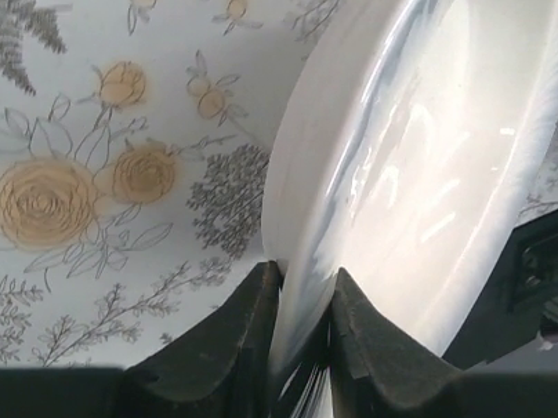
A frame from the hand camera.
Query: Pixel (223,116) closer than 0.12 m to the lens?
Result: nope
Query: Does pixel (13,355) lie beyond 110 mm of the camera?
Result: yep
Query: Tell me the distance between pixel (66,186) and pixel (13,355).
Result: roughly 8.1 cm
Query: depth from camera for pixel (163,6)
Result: roughly 21.5 cm
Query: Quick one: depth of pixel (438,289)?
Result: roughly 22.5 cm
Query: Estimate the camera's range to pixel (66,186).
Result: roughly 22.5 cm
